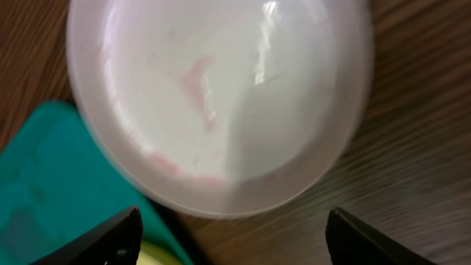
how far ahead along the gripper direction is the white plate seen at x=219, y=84 8.5 centimetres forward.
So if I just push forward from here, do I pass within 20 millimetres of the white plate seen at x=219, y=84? no
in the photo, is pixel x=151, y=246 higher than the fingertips No.
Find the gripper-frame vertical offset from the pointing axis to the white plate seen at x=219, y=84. 3.4 centimetres up.
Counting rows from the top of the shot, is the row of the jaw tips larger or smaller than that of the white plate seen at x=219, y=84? Larger.
